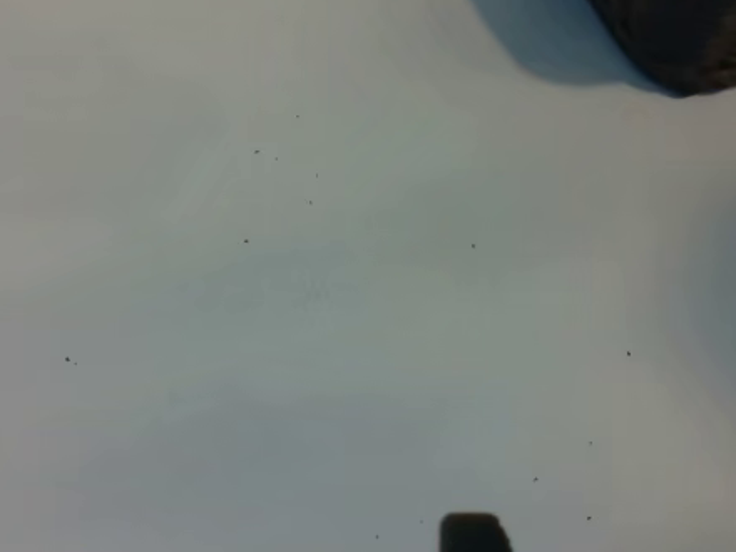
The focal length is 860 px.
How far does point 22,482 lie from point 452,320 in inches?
6.80

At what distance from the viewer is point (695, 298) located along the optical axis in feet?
1.133

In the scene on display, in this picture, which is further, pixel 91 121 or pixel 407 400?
pixel 91 121

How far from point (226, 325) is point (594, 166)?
0.173 m

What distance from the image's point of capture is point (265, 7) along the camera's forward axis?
0.438m

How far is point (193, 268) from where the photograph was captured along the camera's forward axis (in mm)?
361

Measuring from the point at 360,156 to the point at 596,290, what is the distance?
0.388ft

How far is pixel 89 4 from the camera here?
44.3 cm

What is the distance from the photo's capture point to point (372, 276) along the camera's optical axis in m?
0.356

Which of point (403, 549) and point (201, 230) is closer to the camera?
point (403, 549)

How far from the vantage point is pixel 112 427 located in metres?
0.327

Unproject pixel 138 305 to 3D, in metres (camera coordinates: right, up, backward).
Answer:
(-0.094, -0.012, -0.353)

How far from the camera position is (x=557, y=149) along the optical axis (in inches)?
15.17

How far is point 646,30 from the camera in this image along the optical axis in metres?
0.373

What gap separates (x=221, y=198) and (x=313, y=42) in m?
0.099

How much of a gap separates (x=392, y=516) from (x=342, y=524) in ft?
0.059

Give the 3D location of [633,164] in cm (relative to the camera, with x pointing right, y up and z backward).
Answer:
(11.5, 4.8, -38.0)

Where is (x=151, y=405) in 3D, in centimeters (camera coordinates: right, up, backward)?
(-8.3, -5.0, -33.1)

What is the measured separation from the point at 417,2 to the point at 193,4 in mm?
114

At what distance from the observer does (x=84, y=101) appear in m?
0.410
